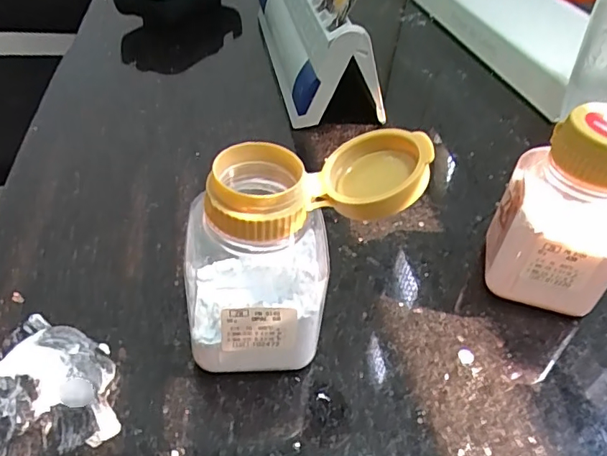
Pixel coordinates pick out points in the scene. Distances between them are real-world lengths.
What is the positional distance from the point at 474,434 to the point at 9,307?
0.163 metres

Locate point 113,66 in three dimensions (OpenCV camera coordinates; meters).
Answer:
(-0.151, -0.128, 0.408)

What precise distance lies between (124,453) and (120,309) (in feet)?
0.173

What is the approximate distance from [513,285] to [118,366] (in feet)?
0.475

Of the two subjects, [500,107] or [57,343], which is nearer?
[57,343]

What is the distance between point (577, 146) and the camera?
6.63 inches

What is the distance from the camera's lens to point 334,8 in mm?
262

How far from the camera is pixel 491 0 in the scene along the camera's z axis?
465mm

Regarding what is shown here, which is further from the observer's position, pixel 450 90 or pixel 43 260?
pixel 450 90

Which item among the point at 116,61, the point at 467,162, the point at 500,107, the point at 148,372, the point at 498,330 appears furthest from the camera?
the point at 116,61

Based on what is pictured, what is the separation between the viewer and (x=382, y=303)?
0.196 m

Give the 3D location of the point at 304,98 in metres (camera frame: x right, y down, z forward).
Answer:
(0.001, -0.069, 0.274)

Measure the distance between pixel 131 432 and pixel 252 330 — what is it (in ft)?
0.155

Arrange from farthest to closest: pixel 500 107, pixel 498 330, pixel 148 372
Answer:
1. pixel 500 107
2. pixel 498 330
3. pixel 148 372

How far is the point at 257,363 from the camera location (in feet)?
0.540

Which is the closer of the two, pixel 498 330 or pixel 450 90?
pixel 498 330

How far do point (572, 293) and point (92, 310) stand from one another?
0.571 feet

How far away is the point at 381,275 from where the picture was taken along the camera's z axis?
20.8cm

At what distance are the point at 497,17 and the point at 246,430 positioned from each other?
1.522 feet

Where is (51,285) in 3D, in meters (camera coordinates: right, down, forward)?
(-0.093, 0.021, 0.190)

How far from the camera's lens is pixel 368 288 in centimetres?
20.2

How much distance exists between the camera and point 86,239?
210mm

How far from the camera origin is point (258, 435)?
0.155 metres
